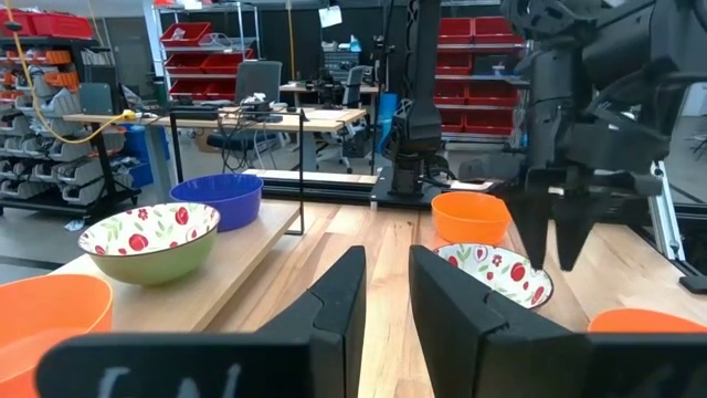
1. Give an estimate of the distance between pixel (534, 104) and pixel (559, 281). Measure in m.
0.23
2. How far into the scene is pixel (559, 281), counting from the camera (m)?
0.44
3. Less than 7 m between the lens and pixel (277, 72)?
Yes
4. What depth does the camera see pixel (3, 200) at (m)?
2.68
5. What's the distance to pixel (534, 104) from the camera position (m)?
0.33
